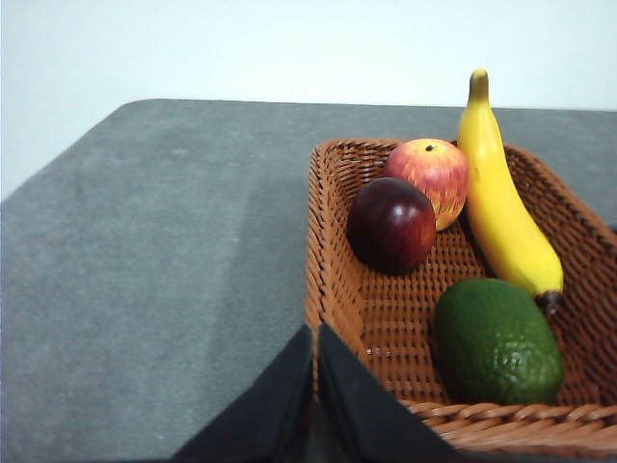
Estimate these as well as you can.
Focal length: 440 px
Prompt: Find the depth of the avocado at (497, 343).
Response: 21.0 cm

Prompt: distance camera the banana at (501, 203)
Response: 33.2 cm

Prompt: The red-yellow apple at (430, 174) and the avocado at (497, 343): distance?
Response: 15.5 cm

Prompt: which one closer to camera, the wicker basket at (329, 259) or the red-yellow apple at (430, 174)?
Response: The wicker basket

Prompt: What distance is there between the dark red fruit at (389, 223) and the wicker basket at (329, 259)?
Response: 6.3 cm

Prompt: what is distance of pixel (329, 51) to the camera
Response: 65.8 cm

